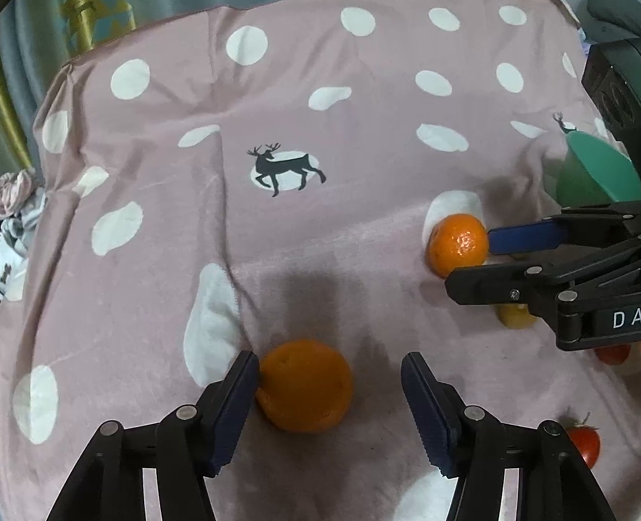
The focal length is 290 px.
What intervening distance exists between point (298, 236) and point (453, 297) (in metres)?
0.102

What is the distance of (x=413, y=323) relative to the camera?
6.50 inches

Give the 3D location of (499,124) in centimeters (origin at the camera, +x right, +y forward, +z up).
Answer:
(27.6, 34.5, 22.0)

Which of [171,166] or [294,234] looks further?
[171,166]

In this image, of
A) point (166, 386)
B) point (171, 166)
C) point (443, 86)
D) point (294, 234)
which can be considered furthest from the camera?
point (443, 86)

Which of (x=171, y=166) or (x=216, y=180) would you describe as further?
(x=171, y=166)

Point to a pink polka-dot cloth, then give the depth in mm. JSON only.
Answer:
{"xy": [380, 106], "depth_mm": 355}

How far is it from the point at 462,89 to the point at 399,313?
0.470 metres

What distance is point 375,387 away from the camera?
142 mm

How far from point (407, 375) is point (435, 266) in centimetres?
10.0

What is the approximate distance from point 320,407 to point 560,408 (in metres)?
0.155

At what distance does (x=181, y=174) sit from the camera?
28.5cm

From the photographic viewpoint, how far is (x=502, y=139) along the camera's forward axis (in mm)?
314

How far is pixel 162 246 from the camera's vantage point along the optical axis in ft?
0.710

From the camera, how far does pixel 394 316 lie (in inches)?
6.64

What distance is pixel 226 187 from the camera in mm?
258

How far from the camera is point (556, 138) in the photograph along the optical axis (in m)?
0.314

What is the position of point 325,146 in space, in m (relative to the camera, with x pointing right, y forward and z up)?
(0.005, 0.297, 0.125)
